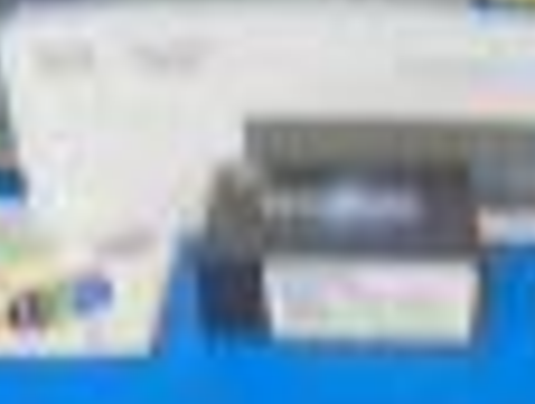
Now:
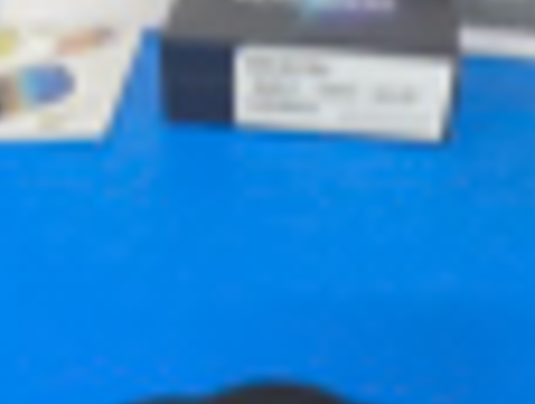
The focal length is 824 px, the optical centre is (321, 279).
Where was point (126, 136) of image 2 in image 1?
[167, 347]
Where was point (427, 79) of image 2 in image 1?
[451, 284]
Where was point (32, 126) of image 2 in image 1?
[77, 339]
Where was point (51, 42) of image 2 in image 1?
[89, 247]
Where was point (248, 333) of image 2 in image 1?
out of view
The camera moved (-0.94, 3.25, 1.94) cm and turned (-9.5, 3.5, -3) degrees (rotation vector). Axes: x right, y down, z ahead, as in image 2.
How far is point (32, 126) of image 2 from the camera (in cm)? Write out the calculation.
In image 1: (77, 339)
Lens distortion: too large to triangulate
Depth ≈ 41.0 cm
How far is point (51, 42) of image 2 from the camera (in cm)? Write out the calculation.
In image 1: (89, 247)
Lens distortion: too large to triangulate
Depth ≈ 46.7 cm
